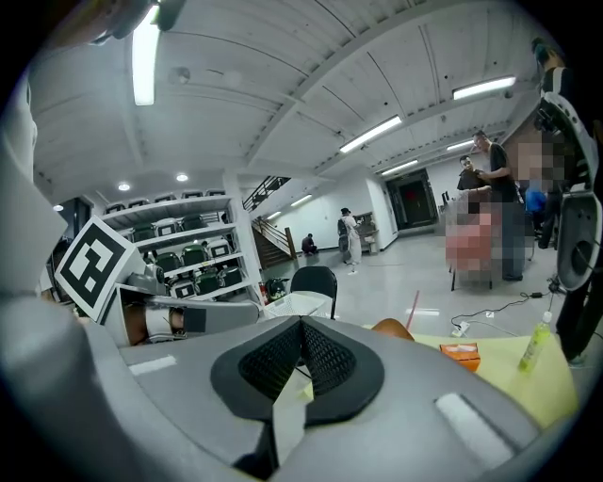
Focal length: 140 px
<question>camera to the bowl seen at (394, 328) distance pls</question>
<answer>Estimated at 0.54 metres.</answer>
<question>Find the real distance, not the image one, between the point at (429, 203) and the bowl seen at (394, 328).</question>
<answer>Looks like 6.51 metres.</answer>
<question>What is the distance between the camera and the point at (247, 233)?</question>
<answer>About 2.32 metres.</answer>
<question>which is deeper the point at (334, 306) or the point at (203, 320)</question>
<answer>The farther one is the point at (334, 306).</answer>
